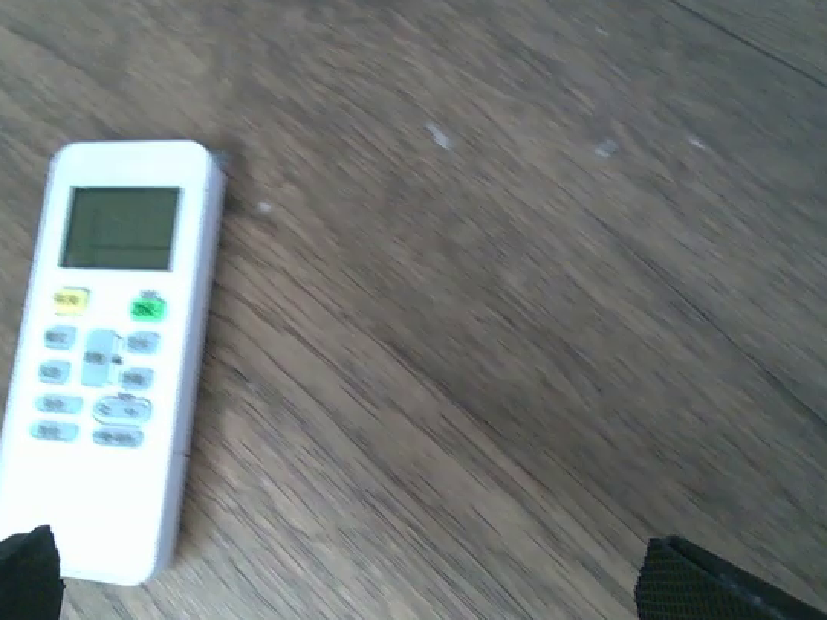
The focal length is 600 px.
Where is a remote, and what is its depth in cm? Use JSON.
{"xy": [94, 451], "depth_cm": 16.9}
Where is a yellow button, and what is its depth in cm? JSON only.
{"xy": [69, 298], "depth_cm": 17.9}
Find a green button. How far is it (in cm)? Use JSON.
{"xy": [147, 309], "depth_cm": 17.4}
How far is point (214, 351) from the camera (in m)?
0.19
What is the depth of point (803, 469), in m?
0.15
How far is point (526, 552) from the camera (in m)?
0.16
